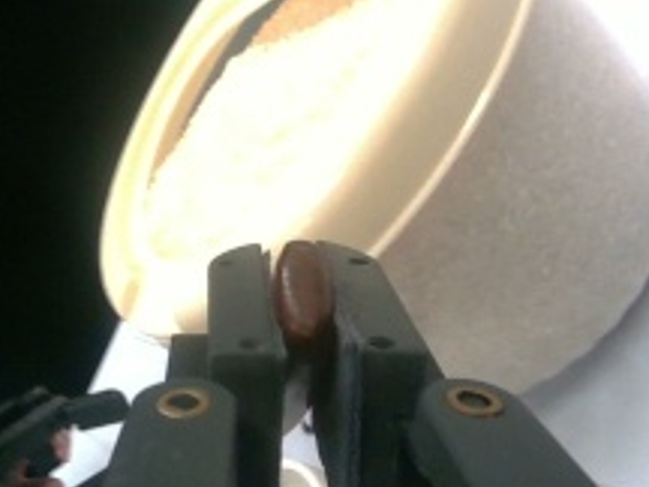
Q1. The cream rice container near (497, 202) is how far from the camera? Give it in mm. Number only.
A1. 188

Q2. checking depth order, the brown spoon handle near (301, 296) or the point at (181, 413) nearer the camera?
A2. point at (181, 413)

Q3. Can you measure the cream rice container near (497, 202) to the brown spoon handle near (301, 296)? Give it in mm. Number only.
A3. 108

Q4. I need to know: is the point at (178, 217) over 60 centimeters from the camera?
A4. nope

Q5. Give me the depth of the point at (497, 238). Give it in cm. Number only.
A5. 19

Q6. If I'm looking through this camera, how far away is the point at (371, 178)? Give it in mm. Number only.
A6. 160

